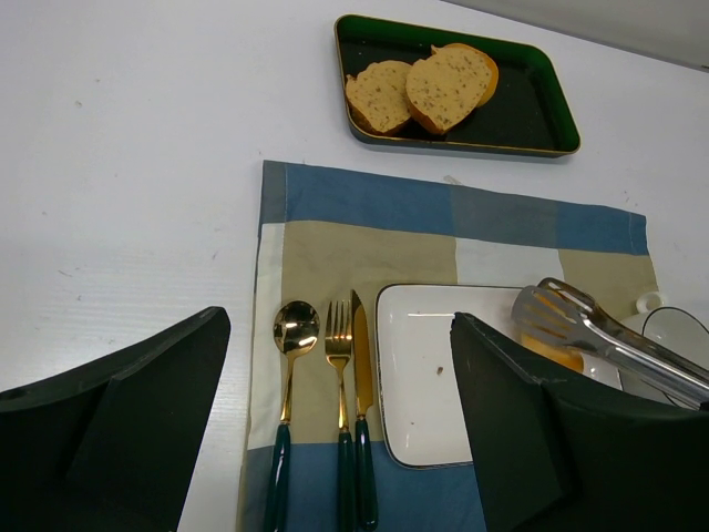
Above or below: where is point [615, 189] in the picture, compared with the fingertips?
Point [615, 189] appears above the fingertips in the picture.
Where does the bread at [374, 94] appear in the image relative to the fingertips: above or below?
The bread at [374, 94] appears above the fingertips in the image.
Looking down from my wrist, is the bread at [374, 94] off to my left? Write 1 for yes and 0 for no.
0
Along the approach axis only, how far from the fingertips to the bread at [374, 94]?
36.7 centimeters more.
